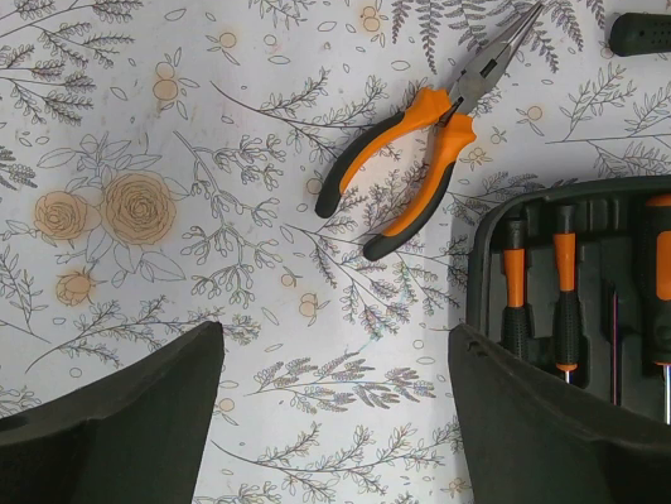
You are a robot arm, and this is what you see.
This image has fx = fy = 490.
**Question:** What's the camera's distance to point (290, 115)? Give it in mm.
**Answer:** 272 millimeters

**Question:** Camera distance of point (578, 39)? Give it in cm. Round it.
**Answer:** 28 centimeters

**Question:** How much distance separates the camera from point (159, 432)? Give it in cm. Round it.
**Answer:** 10 centimeters

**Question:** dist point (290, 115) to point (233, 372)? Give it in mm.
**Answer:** 148 millimeters

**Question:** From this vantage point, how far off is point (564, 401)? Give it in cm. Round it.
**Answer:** 8 centimeters

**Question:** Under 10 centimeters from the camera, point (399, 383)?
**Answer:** nope

